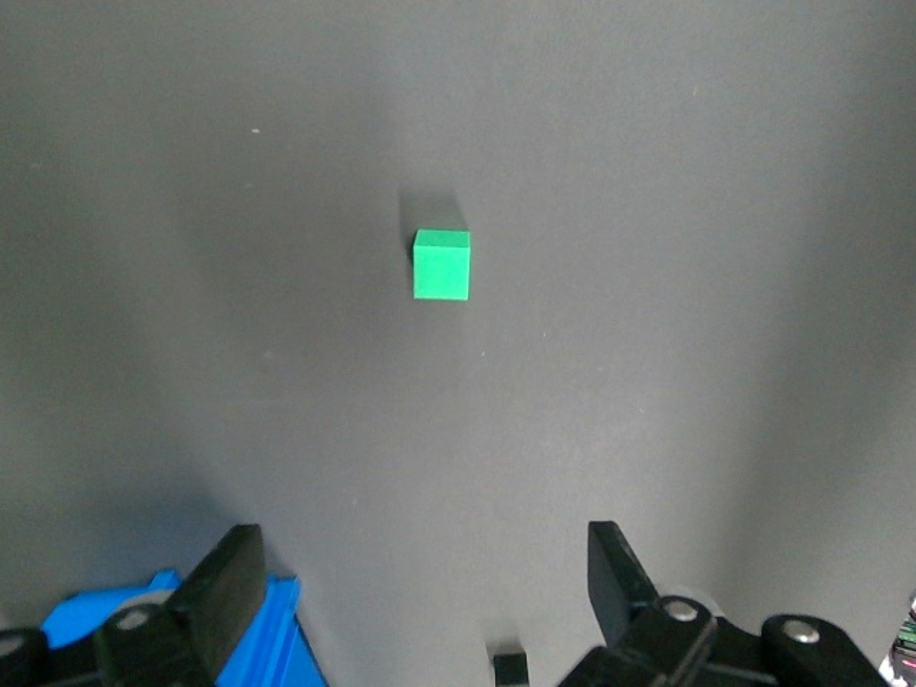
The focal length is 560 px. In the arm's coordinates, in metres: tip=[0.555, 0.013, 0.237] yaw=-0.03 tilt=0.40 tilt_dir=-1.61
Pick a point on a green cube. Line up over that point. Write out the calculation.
Green cube: at (440, 249)
Spot straight below the gripper: (444, 291)
Gap right in the image ≈ -0.002 m
Gap up in the image ≈ 0.026 m
Image right, in the arm's axes = (cos(yaw), sin(yaw)) = (cos(-0.03), sin(-0.03)) = (1.000, -0.030)
Image up, in the arm's axes = (-sin(yaw), cos(yaw)) = (0.030, 1.000)
Move = gap right · image right + gap up · image up = -0.002 · (1.000, -0.030) + 0.026 · (0.030, 1.000) = (-0.001, 0.026) m
Target = tip + move = (0.555, 0.013) + (-0.001, 0.026) = (0.554, 0.039) m
Distance to move = √((-0.001)² + 0.026²) = 0.026 m
Lined up before moving (within 0.02 m)? 0.026 ≥ 0.02, so no
